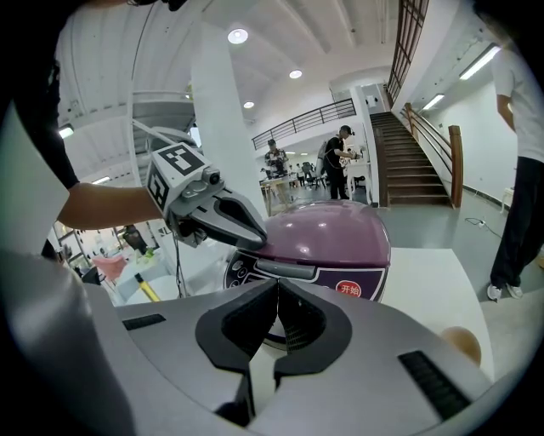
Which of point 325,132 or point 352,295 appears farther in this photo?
point 325,132

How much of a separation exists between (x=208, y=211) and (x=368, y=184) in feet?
8.613

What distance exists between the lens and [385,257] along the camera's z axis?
11.8 centimetres

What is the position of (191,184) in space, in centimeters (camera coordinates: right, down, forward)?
(-11.6, -4.4, 15.1)

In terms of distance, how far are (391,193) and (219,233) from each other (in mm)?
2778

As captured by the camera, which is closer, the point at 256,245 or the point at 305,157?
the point at 256,245

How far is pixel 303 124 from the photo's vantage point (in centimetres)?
537.6

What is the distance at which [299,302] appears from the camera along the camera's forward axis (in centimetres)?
7.2

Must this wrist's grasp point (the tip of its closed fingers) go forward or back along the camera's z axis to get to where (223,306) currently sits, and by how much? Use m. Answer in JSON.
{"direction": "back", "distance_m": 0.048}

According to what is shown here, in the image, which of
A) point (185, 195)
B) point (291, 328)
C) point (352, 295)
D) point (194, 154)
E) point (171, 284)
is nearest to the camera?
point (291, 328)

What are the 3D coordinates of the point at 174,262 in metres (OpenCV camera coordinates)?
(-0.640, 0.283, 0.642)

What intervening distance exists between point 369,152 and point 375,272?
2.376 meters

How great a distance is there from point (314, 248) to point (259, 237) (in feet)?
0.239

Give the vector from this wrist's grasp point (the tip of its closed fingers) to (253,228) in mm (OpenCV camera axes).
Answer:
(-28, -36, 74)

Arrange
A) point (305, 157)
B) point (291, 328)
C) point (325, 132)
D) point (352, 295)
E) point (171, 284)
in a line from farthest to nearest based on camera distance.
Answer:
1. point (305, 157)
2. point (325, 132)
3. point (171, 284)
4. point (352, 295)
5. point (291, 328)

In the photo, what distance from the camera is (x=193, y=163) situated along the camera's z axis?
0.155 m

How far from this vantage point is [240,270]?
6.69 inches

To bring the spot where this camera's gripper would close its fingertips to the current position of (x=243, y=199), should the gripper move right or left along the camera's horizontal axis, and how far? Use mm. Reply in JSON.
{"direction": "left", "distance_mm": 50}

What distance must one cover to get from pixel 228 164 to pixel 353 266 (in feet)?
2.601

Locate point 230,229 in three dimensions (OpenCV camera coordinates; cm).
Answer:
(-6.0, 1.6, 15.5)

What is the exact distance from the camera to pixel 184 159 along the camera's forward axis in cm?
14.5

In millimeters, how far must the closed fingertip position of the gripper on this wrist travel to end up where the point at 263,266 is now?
54

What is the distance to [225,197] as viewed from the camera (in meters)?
0.190

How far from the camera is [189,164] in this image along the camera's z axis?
148 millimetres

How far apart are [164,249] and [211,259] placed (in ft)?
1.276

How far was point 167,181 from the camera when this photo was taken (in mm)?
114

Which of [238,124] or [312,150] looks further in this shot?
[312,150]
